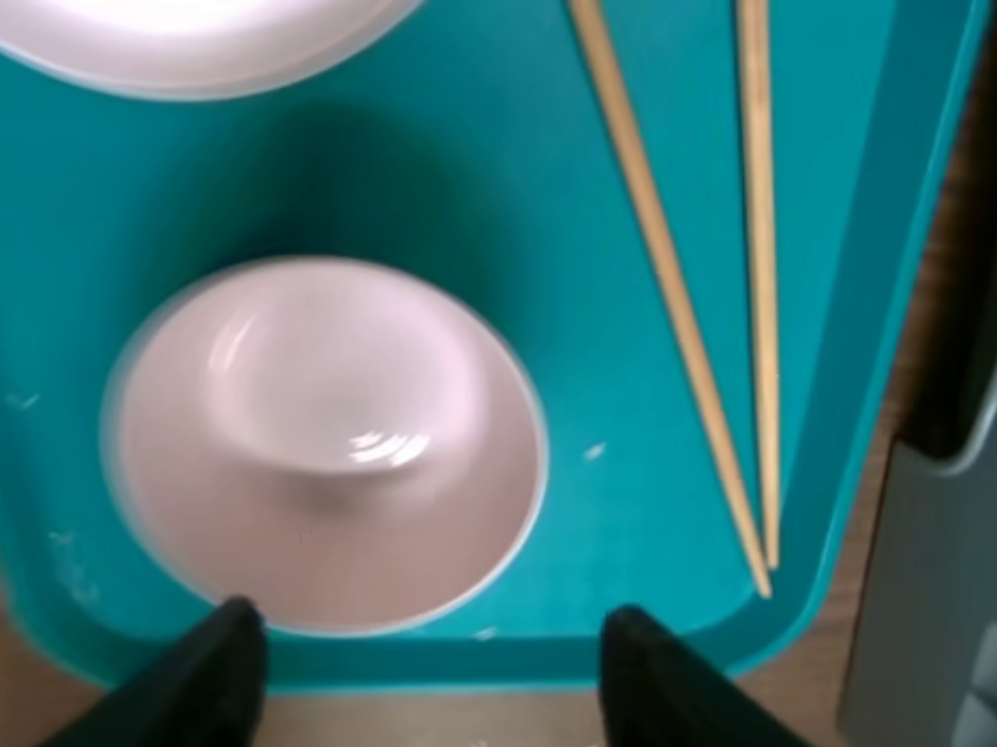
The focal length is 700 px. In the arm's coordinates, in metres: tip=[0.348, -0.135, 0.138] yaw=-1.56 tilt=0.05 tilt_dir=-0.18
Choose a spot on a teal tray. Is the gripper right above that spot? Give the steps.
Teal tray: at (71, 195)
Spot straight below the gripper: (429, 326)
Offset right in the image: about -0.108 m
Offset up in the image: about 0.039 m
Image right, in the arm's axes = (cos(yaw), sin(yaw)) = (cos(-1.56), sin(-1.56)) = (0.011, -1.000)
Image up, in the arm's axes = (-sin(yaw), cos(yaw)) = (1.000, 0.011)
Move = offset right * image right + offset up * image up = -0.108 * (0.011, -1.000) + 0.039 * (1.000, 0.011) = (0.038, 0.108) m
Target = tip + move = (0.348, -0.135) + (0.038, 0.108) = (0.386, -0.027) m
Length of the move = sqrt(0.038^2 + 0.108^2) = 0.114 m
Lined up (within 0.02 m)? 0.114 >= 0.02, so no
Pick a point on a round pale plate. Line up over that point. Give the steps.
Round pale plate: at (364, 570)
Spot straight below the gripper: (429, 326)
Offset right in the image: about -0.021 m
Offset up in the image: about -0.079 m
Image right, in the arm's axes = (cos(yaw), sin(yaw)) = (cos(-1.56), sin(-1.56)) = (0.011, -1.000)
Image up, in the arm's axes = (-sin(yaw), cos(yaw)) = (1.000, 0.011)
Move = offset right * image right + offset up * image up = -0.021 * (0.011, -1.000) + (-0.079) * (1.000, 0.011) = (-0.079, 0.020) m
Target = tip + move = (0.348, -0.135) + (-0.079, 0.020) = (0.269, -0.115) m
Length of the move = sqrt((-0.079)^2 + 0.020^2) = 0.081 m
Lined up before the move (within 0.02 m)? 0.081 >= 0.02, so no
